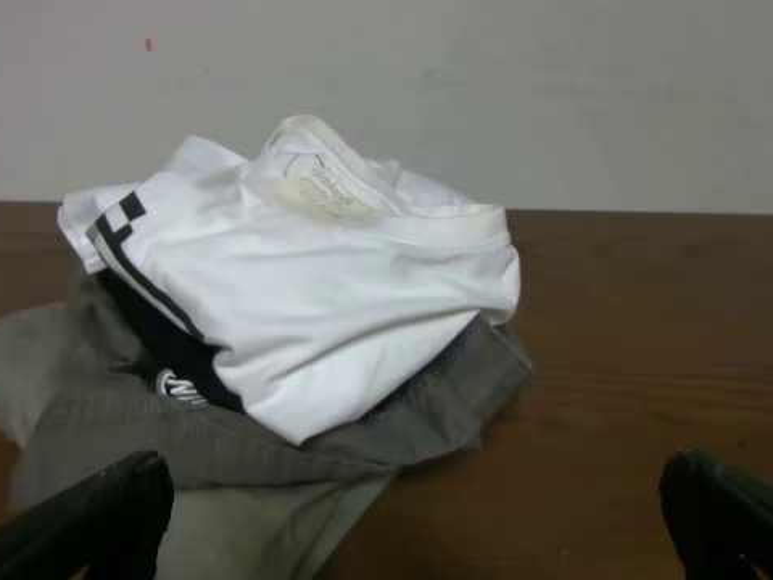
Prompt: Left or right: which way does the small white logo at pixel (177, 387) travel to reach the white garment at pixel (337, 290) in this shot?
Response: Right.

Prompt: Are the fingers to the left of the grey garments at pixel (224, 469)? Answer yes or no.
Response: No.

Prompt: For reaching the grey garments at pixel (224, 469), does the white garment at pixel (337, 290) go up or down in the picture?
Response: Down.

